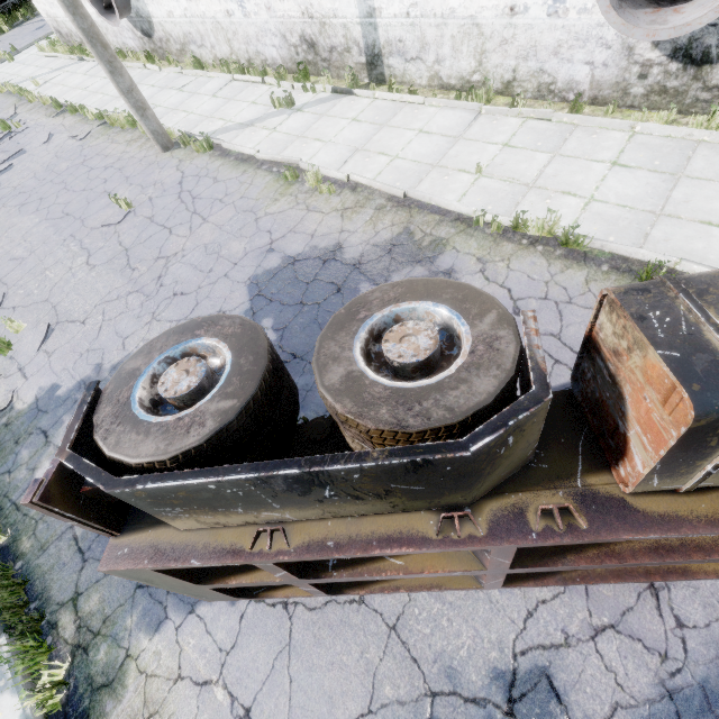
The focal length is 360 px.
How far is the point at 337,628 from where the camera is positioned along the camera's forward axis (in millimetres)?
3801

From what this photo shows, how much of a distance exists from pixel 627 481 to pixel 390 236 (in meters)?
5.59

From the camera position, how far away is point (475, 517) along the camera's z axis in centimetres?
209

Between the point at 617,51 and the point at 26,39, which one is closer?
the point at 617,51

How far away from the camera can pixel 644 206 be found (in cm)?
574

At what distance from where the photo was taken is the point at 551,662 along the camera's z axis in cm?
332

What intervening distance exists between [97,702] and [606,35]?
1225 cm

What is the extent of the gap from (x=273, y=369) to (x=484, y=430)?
140cm

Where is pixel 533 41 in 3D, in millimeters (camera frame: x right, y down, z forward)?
(3427, -6288, 7098)

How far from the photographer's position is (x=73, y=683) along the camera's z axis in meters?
4.07

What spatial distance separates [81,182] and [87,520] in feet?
40.6

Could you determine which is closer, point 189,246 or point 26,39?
point 189,246

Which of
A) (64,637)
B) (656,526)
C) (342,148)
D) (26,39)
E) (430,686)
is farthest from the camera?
(26,39)

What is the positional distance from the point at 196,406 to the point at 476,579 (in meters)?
2.59

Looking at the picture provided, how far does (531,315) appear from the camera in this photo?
6.81 ft

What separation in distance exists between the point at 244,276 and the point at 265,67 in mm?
9388

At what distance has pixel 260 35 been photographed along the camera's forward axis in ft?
36.0

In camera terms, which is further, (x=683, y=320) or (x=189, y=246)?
(x=189, y=246)

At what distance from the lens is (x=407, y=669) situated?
352 cm

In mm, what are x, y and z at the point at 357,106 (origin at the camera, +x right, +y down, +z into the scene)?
(-44, -6628, 9406)

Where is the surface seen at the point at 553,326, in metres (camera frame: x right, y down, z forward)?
(2.71, -0.46, 5.02)

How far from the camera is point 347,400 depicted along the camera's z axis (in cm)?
203

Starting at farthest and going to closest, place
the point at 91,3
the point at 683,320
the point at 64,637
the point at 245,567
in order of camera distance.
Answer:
the point at 91,3 → the point at 64,637 → the point at 245,567 → the point at 683,320
